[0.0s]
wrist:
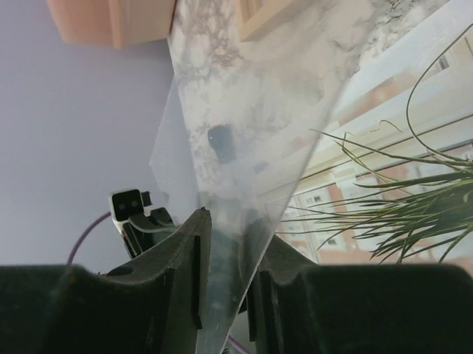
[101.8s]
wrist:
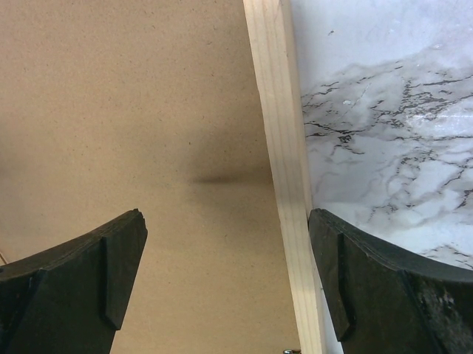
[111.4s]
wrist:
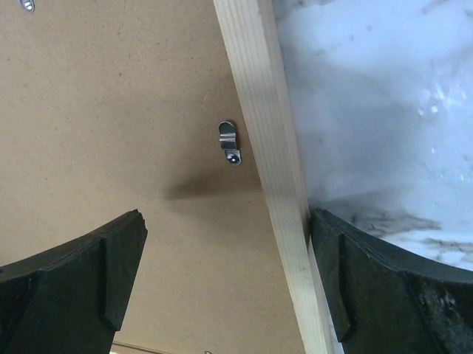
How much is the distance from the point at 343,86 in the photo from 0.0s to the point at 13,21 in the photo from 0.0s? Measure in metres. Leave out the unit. 0.740
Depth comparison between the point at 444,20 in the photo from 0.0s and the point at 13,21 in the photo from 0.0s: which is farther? point at 13,21 in the photo from 0.0s
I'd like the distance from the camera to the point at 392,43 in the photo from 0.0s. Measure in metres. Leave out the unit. 0.179
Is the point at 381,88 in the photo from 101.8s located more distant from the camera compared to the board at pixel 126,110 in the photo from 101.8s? no
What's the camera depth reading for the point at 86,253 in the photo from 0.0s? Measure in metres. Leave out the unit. 0.683
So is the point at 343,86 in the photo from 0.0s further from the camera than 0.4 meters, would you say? no
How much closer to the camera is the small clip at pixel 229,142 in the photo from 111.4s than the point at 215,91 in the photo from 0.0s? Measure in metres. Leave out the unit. 0.324
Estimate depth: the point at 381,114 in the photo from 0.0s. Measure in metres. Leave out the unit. 0.193
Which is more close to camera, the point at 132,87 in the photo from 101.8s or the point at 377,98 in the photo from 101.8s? point at 377,98 in the photo from 101.8s
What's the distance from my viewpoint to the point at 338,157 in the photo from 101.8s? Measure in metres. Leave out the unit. 0.150
